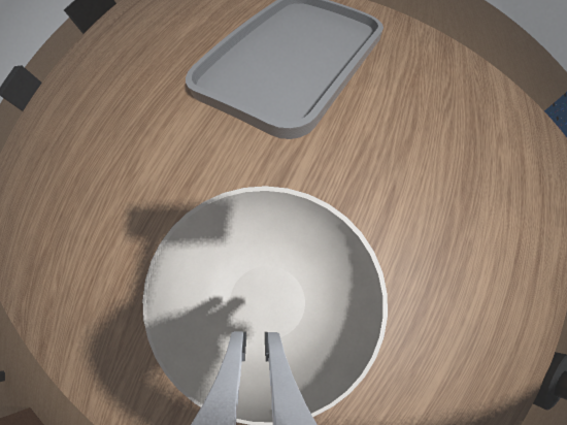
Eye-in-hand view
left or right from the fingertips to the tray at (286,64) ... Right.
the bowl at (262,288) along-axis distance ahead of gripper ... 76 mm.
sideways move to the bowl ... 5 mm to the right.
